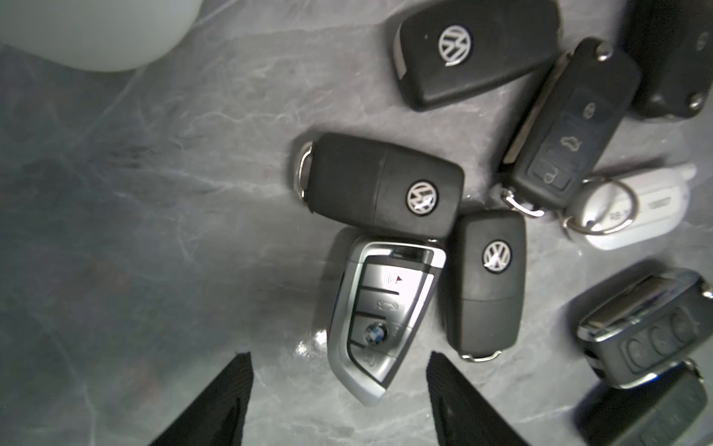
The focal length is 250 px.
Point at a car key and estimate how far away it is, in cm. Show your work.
Position in the image: (392, 271)
Endpoints: (345, 386), (403, 241)
Apparent span = sqrt((403 - 345)**2 + (386 - 241)**2) = 156 px
Physical span ~ 6.4 cm
Depth = focal length * physical span / apparent span = 250 * 6.4 / 156 = 10.3 cm
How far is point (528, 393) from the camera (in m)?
0.137
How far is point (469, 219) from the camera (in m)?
0.105
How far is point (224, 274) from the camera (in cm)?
11.4
